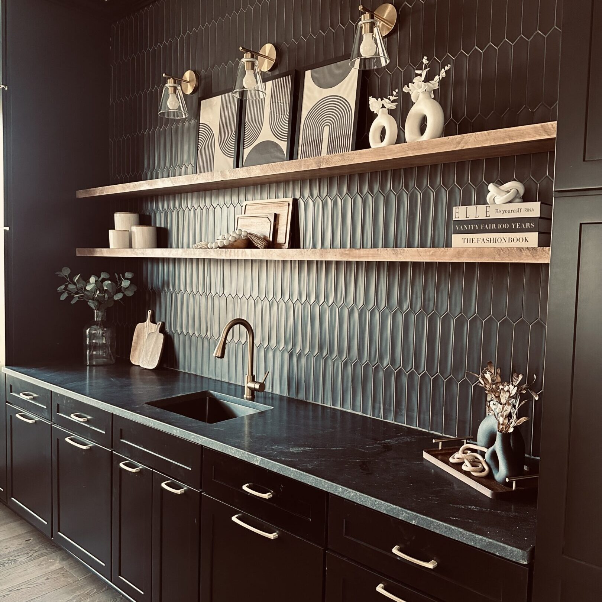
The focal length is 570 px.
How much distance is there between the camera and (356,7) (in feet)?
7.39

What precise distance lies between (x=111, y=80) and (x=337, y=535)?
3.09 m

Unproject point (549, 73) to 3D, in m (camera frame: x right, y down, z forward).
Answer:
(0.77, -0.70, 1.76)

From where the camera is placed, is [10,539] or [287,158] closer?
[287,158]

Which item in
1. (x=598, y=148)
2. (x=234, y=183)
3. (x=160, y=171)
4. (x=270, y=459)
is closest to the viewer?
(x=598, y=148)

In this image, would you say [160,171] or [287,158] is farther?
[160,171]

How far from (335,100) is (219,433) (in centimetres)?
138

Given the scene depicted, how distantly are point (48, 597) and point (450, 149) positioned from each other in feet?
8.11

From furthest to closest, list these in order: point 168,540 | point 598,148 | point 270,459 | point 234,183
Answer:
point 234,183 → point 168,540 → point 270,459 → point 598,148

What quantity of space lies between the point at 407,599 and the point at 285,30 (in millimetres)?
2260

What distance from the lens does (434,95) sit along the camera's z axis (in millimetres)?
2041

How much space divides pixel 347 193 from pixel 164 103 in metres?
1.04

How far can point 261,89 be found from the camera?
7.22 feet

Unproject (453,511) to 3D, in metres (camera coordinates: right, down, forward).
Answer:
(0.38, 0.52, 1.42)

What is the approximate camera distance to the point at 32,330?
129 inches

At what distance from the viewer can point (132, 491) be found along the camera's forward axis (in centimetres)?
229

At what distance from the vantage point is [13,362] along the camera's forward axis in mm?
3191

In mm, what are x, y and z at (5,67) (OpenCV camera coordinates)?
(-1614, -1273, 3105)

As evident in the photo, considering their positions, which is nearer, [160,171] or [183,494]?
[183,494]

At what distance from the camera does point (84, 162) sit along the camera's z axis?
3.46 metres

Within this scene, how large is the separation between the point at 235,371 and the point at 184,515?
0.88 m

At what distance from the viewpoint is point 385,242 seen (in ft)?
7.18

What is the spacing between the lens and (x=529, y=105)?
5.93 feet
